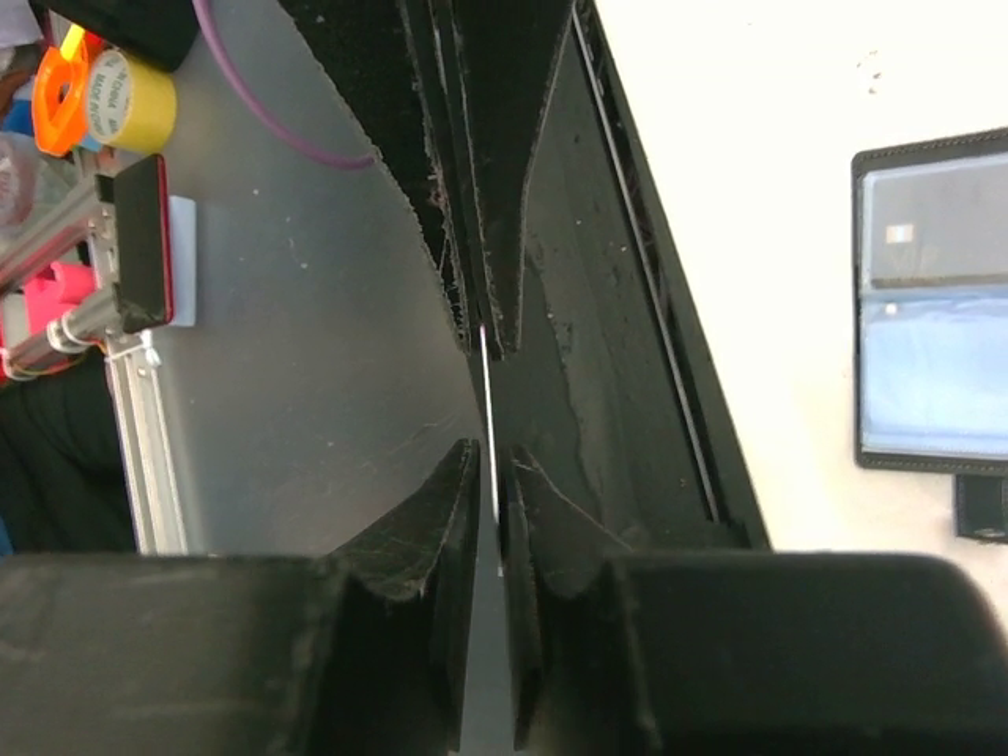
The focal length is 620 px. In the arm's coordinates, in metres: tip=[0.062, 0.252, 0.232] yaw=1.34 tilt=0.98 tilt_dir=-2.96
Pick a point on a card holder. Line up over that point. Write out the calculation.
Card holder: pixel (930, 197)
Going straight down, the gripper lands at: (707, 409)
Gap right in the image ≈ 0.104 m
Gap up in the image ≈ 0.104 m
Image right, in the arm's axes = (cos(yaw), sin(yaw)) = (cos(1.34), sin(1.34)) = (0.229, 0.973)
Image up, in the arm's axes = (-sin(yaw), cos(yaw)) = (-0.973, 0.229)
Move = gap right × image right + gap up × image up = 0.104 × (0.229, 0.973) + 0.104 × (-0.973, 0.229) = (-0.077, 0.125) m
New position = tip + move = (0.062, 0.252) + (-0.077, 0.125) = (-0.015, 0.377) m
Distance to move = √((-0.077)² + 0.125²) = 0.147 m
Already lined up (within 0.02 m)? 0.147 ≥ 0.02, so no
